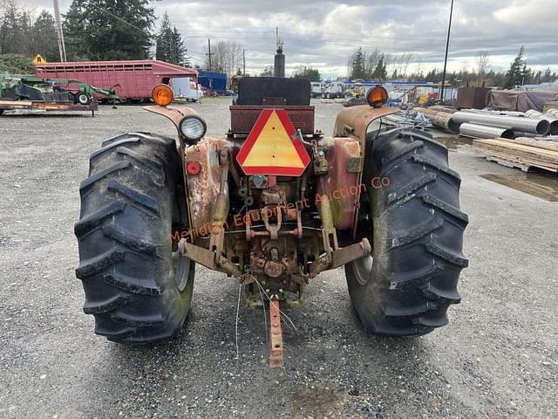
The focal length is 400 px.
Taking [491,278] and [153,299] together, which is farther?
[491,278]

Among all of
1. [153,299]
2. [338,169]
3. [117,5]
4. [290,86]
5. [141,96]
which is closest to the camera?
[153,299]

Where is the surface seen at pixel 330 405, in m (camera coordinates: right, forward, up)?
(0.32, 2.48, -1.22)

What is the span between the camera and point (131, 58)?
122 ft

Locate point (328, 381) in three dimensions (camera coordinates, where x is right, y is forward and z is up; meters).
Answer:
(0.33, 2.68, -1.16)

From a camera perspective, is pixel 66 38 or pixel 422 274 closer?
pixel 422 274

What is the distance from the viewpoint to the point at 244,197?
2.92 meters

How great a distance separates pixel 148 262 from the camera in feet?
7.49

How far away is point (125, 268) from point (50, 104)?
19.0m

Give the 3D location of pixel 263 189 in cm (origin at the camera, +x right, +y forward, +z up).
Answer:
(-11, 281, 14)

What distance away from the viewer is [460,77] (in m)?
73.8

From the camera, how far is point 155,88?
8.80 ft

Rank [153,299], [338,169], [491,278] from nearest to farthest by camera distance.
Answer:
[153,299]
[338,169]
[491,278]

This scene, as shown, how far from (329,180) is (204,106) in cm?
3070

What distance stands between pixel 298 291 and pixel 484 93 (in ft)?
72.2

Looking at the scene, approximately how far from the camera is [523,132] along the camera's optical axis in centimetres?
1321

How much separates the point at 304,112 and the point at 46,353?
8.72ft

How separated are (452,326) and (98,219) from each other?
2915mm

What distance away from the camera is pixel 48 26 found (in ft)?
172

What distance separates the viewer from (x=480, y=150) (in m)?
11.9

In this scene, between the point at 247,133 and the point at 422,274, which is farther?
the point at 247,133

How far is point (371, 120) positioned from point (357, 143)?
0.59 feet

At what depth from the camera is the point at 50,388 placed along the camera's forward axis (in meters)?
2.58
